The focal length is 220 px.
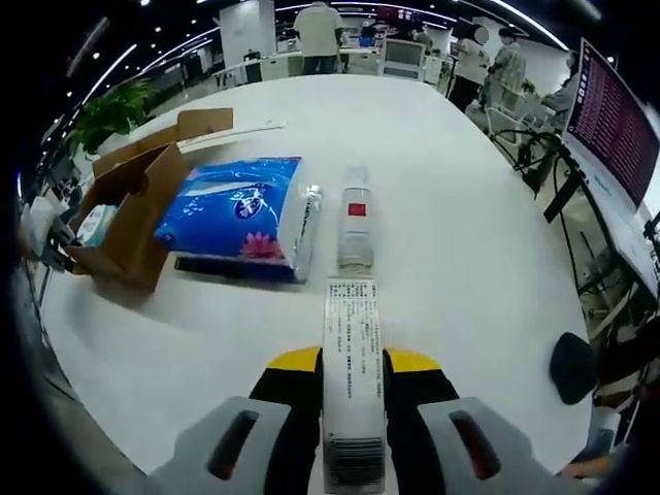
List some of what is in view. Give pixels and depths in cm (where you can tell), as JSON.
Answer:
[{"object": "small clear bottle", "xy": [354, 219]}, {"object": "shoe box", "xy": [134, 217]}, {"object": "narrow white printed carton", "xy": [351, 387]}, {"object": "blue tissue pack", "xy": [235, 213], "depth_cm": 14.3}, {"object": "table", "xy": [464, 186], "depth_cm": 26.1}, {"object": "wipes pack", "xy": [96, 223]}]

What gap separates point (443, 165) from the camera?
287 mm

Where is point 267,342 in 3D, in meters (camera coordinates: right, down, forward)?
(-0.062, 0.070, 0.151)

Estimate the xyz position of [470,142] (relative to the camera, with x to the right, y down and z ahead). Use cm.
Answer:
(25.0, -22.1, 34.8)

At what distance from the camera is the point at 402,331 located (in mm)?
158

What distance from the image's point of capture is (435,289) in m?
0.178

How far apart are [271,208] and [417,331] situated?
0.143 metres

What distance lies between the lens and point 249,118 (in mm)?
399

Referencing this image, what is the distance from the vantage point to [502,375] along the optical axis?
0.129 m

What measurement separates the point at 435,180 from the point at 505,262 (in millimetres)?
138

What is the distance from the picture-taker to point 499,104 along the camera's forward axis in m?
1.546

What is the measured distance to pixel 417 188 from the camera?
0.251 metres

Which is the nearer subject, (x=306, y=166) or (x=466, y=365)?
(x=466, y=365)

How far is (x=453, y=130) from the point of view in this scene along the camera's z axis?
14.72 inches

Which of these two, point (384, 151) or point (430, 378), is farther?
point (384, 151)

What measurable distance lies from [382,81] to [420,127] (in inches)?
17.68

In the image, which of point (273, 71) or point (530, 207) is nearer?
point (530, 207)

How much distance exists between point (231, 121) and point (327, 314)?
355 millimetres
